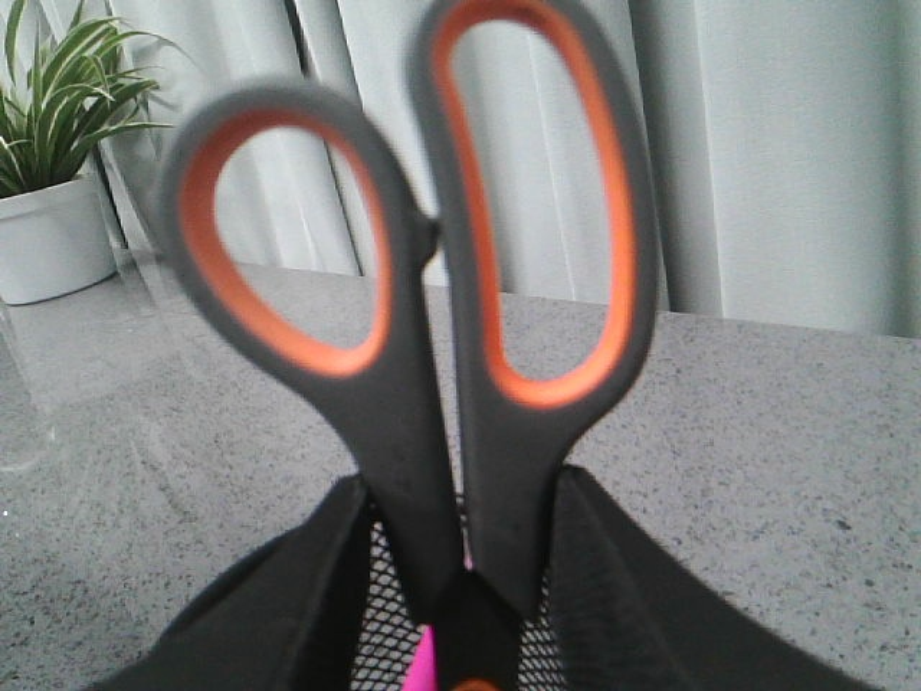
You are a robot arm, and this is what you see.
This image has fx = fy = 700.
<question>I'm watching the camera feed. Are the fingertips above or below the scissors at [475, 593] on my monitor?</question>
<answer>In the image, the fingertips are above the scissors at [475, 593].</answer>
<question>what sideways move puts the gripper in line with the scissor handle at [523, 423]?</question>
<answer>Roughly 0.8 cm right for the scissor handle at [523, 423].</answer>
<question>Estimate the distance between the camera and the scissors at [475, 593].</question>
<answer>I'd estimate 11.2 cm.</answer>
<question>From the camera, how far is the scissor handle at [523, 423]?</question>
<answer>It's about 10.2 cm away.</answer>
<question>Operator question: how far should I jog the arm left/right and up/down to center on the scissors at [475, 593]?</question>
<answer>Correction is 0.1 cm right and 0.7 cm down.</answer>
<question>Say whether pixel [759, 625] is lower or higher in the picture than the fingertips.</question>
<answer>Pixel [759, 625] is lower in the picture.</answer>
